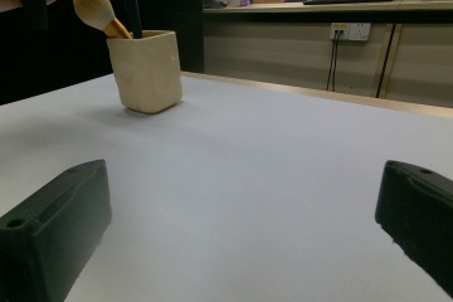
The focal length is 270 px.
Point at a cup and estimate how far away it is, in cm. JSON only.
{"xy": [144, 58], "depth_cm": 36.8}
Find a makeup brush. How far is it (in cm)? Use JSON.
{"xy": [107, 24], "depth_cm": 37.3}
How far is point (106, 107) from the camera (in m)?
0.452
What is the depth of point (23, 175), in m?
0.287
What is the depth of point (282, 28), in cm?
144.9
